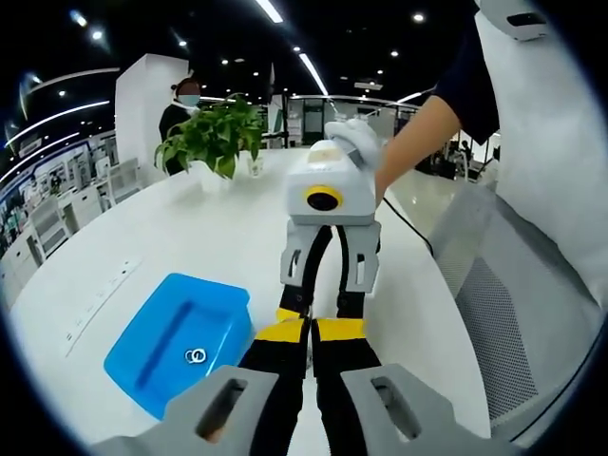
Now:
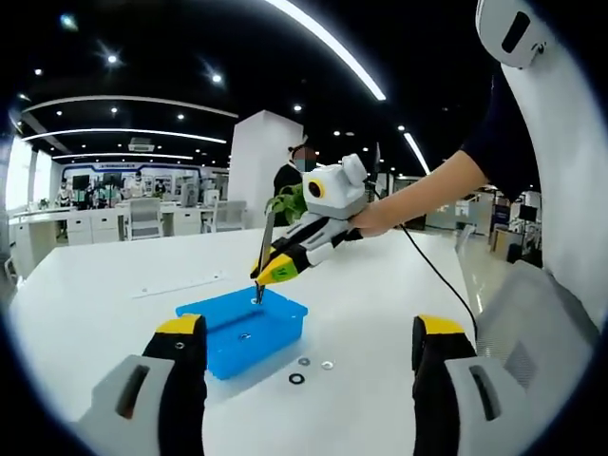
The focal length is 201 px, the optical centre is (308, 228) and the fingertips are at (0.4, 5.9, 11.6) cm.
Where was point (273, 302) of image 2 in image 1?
[198, 290]
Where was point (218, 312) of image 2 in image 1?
[150, 331]
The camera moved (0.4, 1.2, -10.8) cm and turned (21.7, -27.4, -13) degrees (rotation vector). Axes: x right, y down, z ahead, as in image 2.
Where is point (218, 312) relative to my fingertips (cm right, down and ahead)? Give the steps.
In image 1: (150, 331)
Lens distortion: significant, but it mostly cancels in the depth
With the camera's turn undone = (150, 331) rotated by (-21.7, 27.4, 13) degrees = (226, 376)
Disparity in y = 376 − 312 = 64 px
Pixels from centre = 376 − 228 = 148 px
Depth = (focal length × move down − pixels from centre × move ahead) ÷ disparity = (201 × 1.2 − 148 × (-10.8)) ÷ 64 = (241.2 − (-1598.4)) ÷ 64 = 1839.6 ÷ 64 = 28.7 cm
Right of the camera ≈ -14.8 cm
Down from the camera ≈ 13.9 cm
From the fingertips = (right, down, depth) − fingertips = (-14.8, 13.9, 28.7) − (0.4, 5.9, 11.6) = (-15.2, 8.0, 17.1) cm
Would the fingertips close on that exact spot? no
